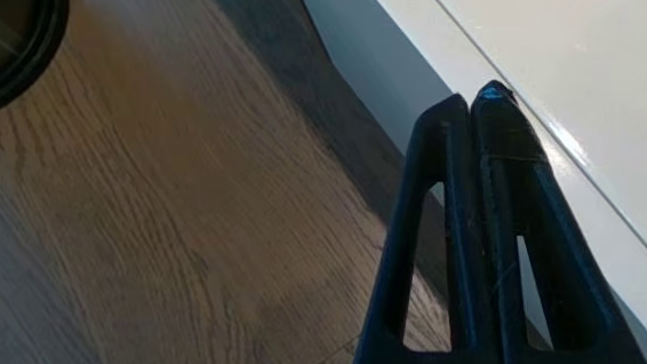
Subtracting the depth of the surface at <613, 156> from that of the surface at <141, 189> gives 48.5 cm.
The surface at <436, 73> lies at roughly 27.0 cm from the camera.
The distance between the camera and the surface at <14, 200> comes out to 75.2 cm.
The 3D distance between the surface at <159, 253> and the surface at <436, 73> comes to 49.3 cm.
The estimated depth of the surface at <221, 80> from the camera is 74.2 cm.
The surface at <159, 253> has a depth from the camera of 71.1 cm.
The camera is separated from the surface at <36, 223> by 74.2 cm.
